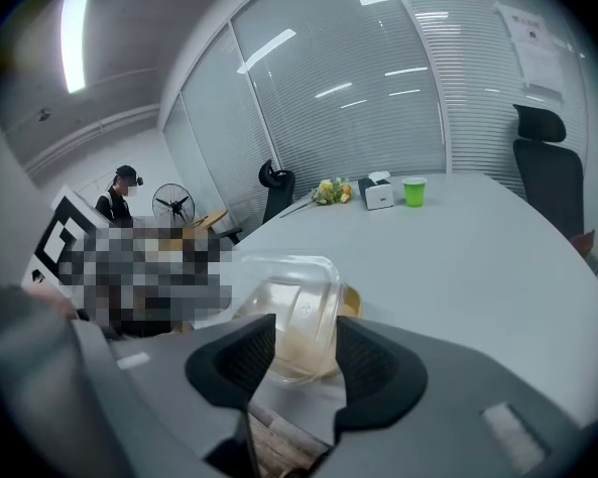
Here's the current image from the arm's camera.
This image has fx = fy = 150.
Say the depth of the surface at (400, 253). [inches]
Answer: 9.9 inches
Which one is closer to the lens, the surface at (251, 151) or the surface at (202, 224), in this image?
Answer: the surface at (251, 151)
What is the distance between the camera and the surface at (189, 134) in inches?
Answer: 57.8 inches
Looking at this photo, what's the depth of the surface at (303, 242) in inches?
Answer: 16.1 inches
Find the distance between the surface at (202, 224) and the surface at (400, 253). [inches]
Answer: 61.5 inches
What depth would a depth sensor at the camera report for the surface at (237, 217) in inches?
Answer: 70.1 inches
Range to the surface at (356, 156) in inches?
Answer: 31.0 inches
